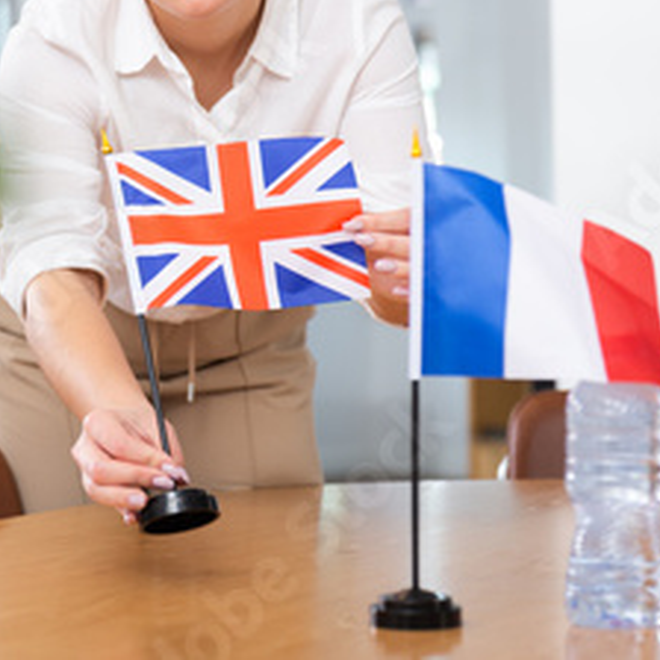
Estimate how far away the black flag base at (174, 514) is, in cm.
143.8
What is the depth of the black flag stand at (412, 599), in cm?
118.3
